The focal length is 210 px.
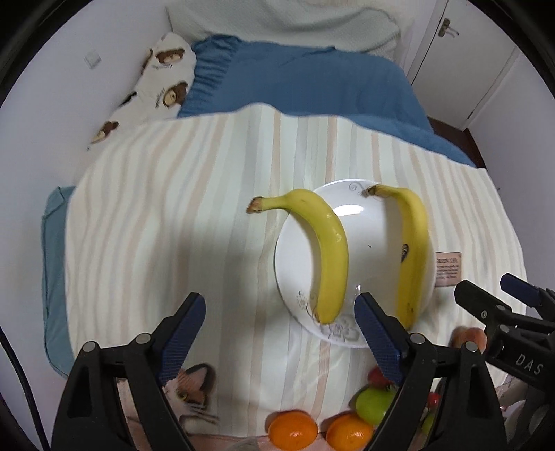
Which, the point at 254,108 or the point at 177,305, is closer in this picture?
the point at 177,305

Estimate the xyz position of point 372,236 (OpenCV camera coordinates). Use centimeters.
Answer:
(11.6, 0.2, 24.9)

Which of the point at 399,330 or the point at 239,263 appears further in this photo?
the point at 239,263

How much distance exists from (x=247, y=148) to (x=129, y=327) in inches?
10.49

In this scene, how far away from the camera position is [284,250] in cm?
23.3

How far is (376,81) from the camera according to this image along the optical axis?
0.760 m

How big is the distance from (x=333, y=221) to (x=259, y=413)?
235 mm

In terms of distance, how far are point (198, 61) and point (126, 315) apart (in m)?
1.208

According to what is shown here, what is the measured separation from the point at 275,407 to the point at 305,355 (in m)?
0.073

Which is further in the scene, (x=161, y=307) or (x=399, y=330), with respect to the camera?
(x=161, y=307)

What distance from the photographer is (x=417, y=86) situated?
1.068 meters

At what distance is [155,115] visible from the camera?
66.9 centimetres

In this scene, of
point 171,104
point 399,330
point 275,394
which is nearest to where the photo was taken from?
point 399,330

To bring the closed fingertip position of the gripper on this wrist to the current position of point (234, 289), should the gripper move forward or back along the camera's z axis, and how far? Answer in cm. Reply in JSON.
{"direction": "forward", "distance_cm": 8.5}

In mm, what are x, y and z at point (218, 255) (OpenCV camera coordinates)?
(-64, 22, 220)

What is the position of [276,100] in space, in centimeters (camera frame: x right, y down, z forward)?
(-0.9, -52.3, 71.5)

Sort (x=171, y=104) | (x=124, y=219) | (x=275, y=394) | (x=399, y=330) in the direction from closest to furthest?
1. (x=399, y=330)
2. (x=275, y=394)
3. (x=124, y=219)
4. (x=171, y=104)

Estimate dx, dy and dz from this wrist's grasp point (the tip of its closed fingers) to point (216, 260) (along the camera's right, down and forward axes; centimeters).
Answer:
(-6.5, -0.8, 8.8)

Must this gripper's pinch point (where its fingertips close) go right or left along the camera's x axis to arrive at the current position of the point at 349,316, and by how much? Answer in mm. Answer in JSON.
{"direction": "right", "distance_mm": 82}

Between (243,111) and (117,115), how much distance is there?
794 mm

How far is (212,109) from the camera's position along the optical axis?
0.711 meters

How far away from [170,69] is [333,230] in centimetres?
104.9

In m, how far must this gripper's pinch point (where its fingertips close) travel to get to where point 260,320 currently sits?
0.102

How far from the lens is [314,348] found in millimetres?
216

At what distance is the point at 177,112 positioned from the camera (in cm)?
70.0

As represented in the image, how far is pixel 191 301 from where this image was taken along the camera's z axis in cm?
9.7

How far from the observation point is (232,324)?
0.207 meters
